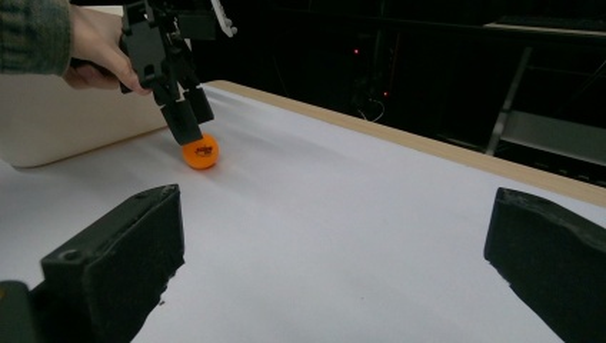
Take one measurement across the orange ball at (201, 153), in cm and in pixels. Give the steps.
Physical size ≈ 3.9 cm
Edge pixels: (186, 162), (217, 145)
Size in pixels = sqrt((217 - 186)^2 + (162 - 145)^2) = 35 px
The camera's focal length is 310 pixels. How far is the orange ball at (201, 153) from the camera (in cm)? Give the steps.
Depth = focal length * physical size / size in pixels = 310 * 3.9 / 35 = 34.5 cm
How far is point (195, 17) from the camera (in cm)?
28.5
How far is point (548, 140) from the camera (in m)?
1.425
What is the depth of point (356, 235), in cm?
27.0
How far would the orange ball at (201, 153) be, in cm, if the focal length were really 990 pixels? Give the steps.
Depth = focal length * physical size / size in pixels = 990 * 3.9 / 35 = 110.3 cm
